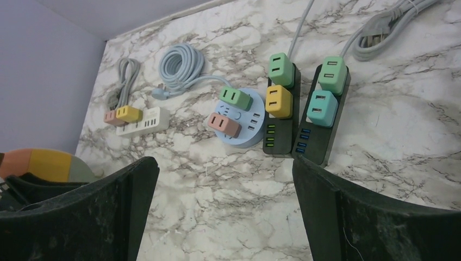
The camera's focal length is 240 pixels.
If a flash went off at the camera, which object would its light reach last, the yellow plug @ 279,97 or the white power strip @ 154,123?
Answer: The white power strip
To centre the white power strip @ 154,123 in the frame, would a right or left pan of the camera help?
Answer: Left
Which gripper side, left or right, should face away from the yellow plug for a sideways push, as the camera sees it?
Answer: Left
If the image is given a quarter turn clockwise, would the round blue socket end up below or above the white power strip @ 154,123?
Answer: Below
